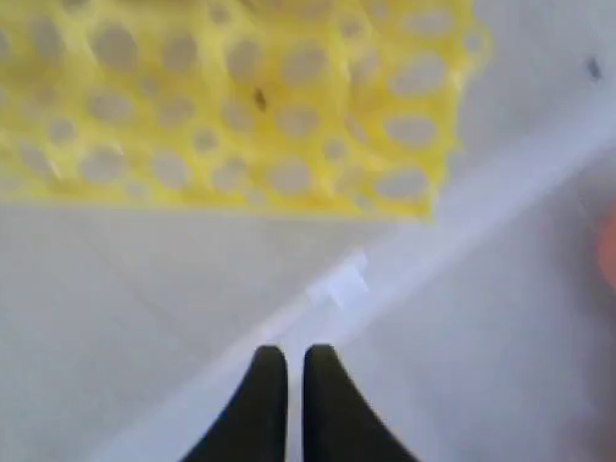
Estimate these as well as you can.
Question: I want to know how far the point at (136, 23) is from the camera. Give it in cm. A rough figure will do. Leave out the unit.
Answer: 21

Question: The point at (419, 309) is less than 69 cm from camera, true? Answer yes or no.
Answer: Yes.

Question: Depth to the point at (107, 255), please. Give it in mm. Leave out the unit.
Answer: 247

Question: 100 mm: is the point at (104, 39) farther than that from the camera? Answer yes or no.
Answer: Yes.

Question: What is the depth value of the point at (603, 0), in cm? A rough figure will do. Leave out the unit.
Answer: 29

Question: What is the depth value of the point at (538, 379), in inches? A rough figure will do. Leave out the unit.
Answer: 12

